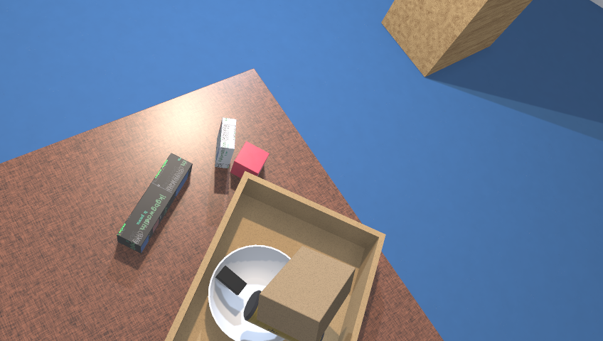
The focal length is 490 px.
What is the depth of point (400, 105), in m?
2.467
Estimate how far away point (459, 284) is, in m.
2.115
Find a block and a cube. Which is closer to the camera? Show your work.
Block: at (231, 280), depth ≈ 86.6 cm
Cube: at (249, 160), depth ≈ 97.6 cm
Depths: 86.6 < 97.6
Answer: block
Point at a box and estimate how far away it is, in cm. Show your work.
Location: (305, 295)
Edges: (273, 278), (338, 309)
Size in the image = sqrt((338 - 273)^2 + (309 - 278)^2) = 72 px
True size ≈ 11.8 cm
Distance from the camera = focal length * true size / size in the image = 490 * 11.8 / 72 = 80.3 cm
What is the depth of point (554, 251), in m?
2.332
